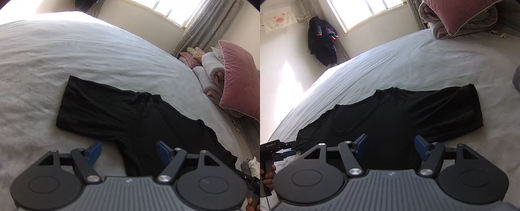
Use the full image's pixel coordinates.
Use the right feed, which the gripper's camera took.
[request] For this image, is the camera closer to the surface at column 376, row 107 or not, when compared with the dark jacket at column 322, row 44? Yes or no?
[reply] Yes
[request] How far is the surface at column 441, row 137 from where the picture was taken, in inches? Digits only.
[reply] 6.5
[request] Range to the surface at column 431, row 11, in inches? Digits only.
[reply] 19.7
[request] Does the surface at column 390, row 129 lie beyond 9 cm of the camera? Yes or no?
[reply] Yes
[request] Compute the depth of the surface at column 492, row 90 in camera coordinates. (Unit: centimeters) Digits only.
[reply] 17.9
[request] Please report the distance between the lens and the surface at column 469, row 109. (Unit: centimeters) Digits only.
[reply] 17.0
